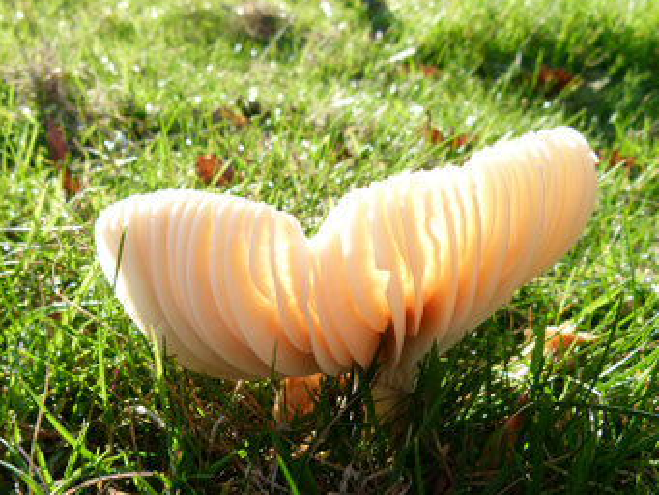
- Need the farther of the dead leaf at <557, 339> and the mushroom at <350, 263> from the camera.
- the dead leaf
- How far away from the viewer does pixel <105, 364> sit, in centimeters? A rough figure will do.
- 18 cm
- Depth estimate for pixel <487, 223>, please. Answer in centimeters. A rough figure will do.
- 15 cm
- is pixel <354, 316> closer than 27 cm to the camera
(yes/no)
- yes
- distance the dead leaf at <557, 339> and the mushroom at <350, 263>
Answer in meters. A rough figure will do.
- 0.07 m
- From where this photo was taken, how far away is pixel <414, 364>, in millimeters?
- 169 mm
